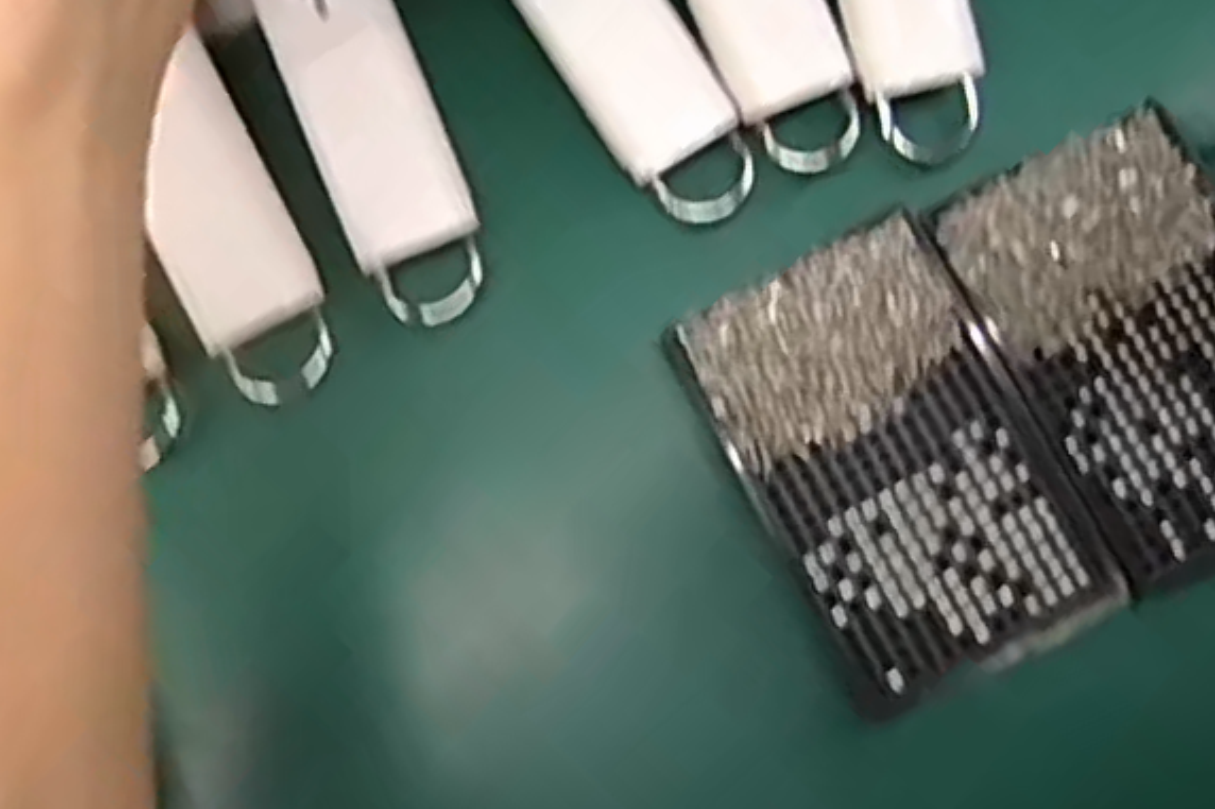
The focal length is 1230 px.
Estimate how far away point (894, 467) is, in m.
0.37
